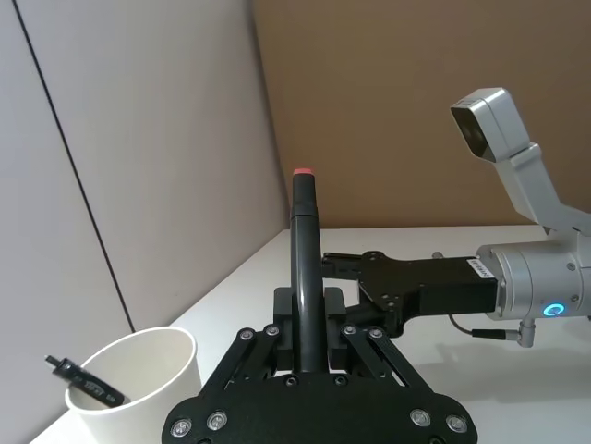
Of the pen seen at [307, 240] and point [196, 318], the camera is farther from point [196, 318].
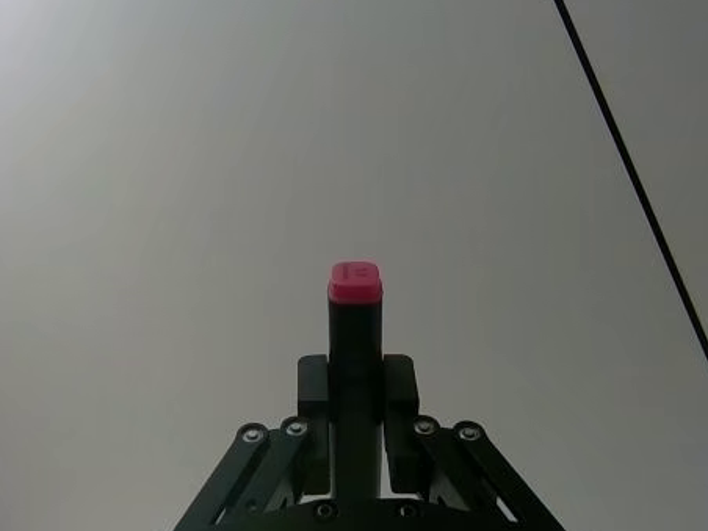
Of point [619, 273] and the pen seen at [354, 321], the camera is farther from point [619, 273].
